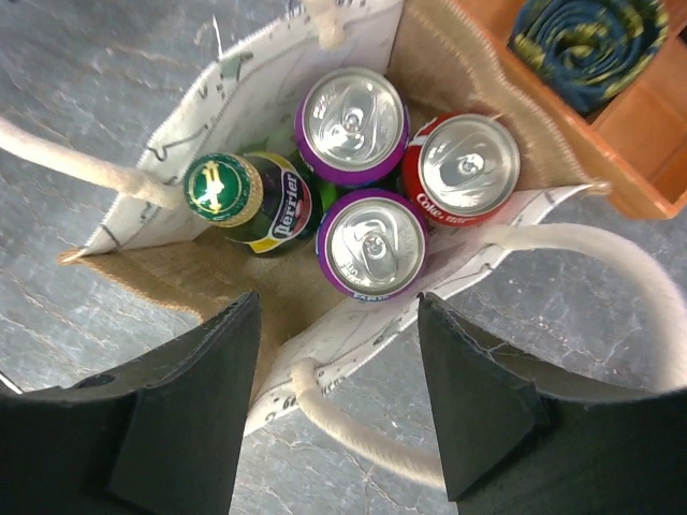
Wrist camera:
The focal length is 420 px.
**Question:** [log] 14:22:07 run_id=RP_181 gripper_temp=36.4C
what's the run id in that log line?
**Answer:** the run id is RP_181.

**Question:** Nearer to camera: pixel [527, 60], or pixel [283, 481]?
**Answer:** pixel [527, 60]

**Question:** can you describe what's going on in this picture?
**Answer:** a gripper is held over an open fabric bag with thick rope handles, and there are a few drinks inside it. the bag sits on a grey, marble-looking surface. an orange-brown divided box with a rolled-up patterned cloth is in the top right corner.

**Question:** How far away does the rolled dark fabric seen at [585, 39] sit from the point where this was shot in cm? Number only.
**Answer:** 29.7

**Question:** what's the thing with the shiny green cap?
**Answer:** it's a green perrier bottle.

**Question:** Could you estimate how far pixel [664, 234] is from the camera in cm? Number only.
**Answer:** 34.3

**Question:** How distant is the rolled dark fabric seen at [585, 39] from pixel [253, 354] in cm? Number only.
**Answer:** 32.0

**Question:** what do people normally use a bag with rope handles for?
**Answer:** carrying groceries or other stuff

